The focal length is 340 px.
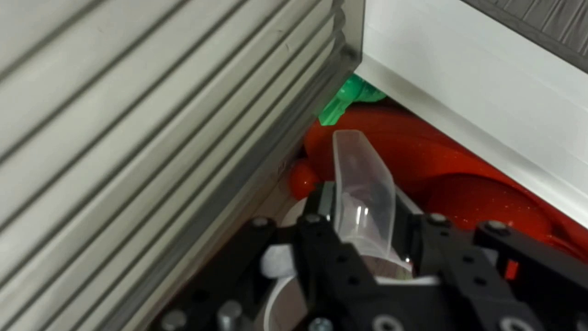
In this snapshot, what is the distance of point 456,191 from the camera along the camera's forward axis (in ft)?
0.779

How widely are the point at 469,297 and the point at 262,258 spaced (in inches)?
2.31

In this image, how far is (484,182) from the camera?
0.229 m

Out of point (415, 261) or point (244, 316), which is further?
point (415, 261)

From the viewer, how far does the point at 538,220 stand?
0.696ft

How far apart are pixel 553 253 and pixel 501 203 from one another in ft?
0.401

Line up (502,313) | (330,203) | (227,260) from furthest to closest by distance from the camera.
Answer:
1. (330,203)
2. (227,260)
3. (502,313)

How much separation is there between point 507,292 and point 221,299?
71 mm

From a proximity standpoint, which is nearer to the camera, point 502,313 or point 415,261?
point 502,313

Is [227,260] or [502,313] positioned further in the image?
[227,260]

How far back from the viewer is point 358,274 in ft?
0.295

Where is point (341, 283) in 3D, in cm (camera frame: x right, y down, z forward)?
(1.2, 3.0, 8.7)

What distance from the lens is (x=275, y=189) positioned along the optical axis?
1.385 feet

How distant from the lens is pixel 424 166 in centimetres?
25.5

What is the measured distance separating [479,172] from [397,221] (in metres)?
0.114

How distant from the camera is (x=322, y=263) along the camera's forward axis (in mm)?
97

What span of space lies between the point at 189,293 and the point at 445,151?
0.677 ft

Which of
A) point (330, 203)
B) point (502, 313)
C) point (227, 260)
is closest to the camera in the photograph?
point (502, 313)

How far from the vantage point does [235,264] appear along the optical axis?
0.100 metres

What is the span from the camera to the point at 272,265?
11.5cm

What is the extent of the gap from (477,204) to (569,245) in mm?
56

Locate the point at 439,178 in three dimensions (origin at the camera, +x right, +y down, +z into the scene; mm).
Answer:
(108, 8, 254)

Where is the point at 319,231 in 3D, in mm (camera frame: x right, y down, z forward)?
(9, 22, 116)
